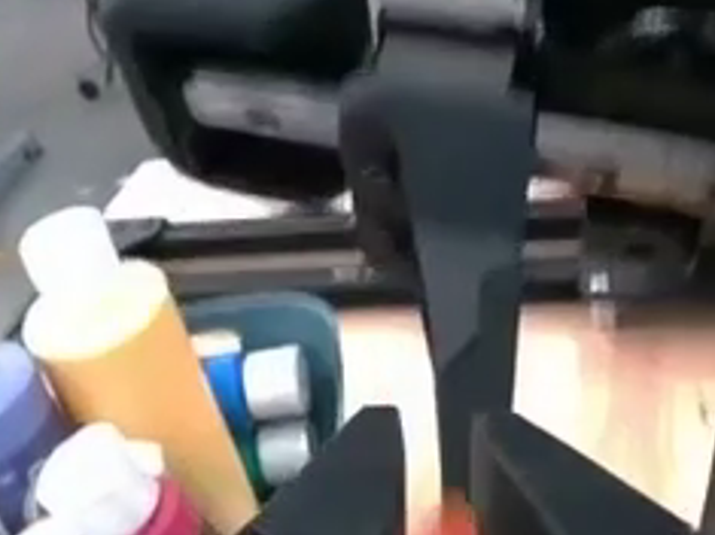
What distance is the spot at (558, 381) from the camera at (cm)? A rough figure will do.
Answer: 44 centimetres
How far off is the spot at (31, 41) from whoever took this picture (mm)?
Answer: 3914 millimetres
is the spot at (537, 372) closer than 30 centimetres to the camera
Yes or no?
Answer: no
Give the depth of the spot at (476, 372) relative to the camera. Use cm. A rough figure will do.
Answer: 14 centimetres
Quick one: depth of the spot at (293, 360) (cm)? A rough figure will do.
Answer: 39 centimetres
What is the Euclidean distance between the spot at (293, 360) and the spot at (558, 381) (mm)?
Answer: 127 millimetres
